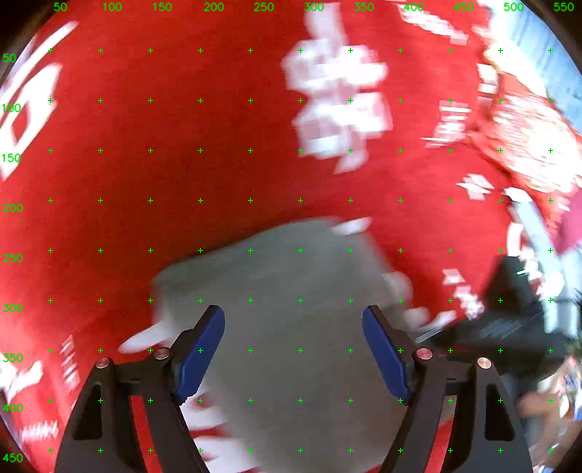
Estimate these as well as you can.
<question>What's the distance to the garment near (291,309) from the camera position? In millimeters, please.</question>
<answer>233 mm</answer>
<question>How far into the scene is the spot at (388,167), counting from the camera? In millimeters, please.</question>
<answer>326 mm</answer>
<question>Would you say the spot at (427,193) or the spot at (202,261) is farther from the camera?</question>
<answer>the spot at (427,193)</answer>
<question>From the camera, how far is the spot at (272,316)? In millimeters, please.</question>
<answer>231 mm</answer>
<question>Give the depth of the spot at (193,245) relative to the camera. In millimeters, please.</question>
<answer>257 mm</answer>
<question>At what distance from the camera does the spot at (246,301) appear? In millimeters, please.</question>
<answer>238 mm</answer>
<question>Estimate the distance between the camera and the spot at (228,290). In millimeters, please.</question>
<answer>243 mm</answer>
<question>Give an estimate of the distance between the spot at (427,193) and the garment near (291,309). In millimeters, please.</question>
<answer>296 mm</answer>
